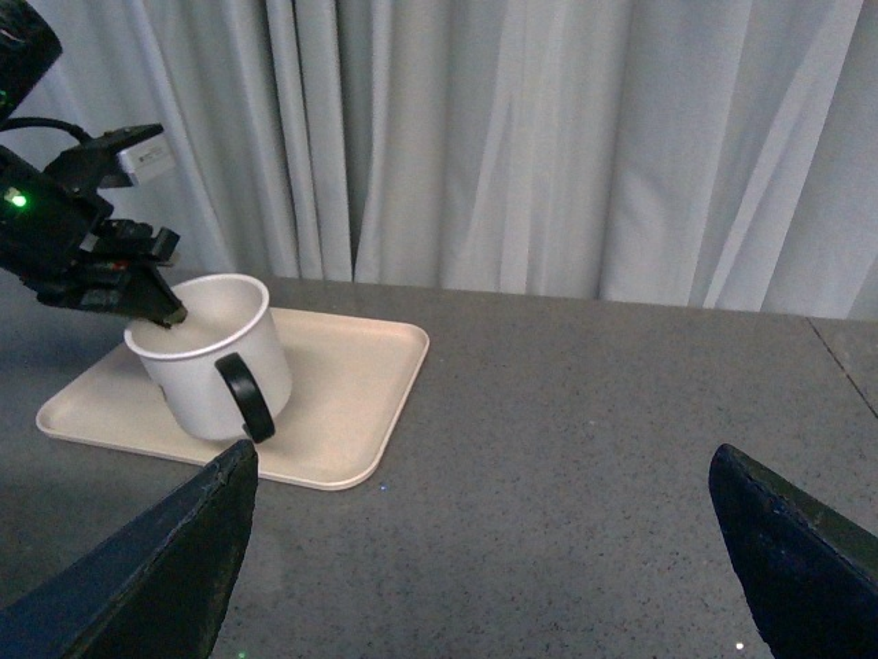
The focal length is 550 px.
Can the hand, opened 40 millimetres, get around the mug @ (221, 370)? Answer yes or no. No
How far back from the lens is the mug @ (221, 370)? 365 millimetres
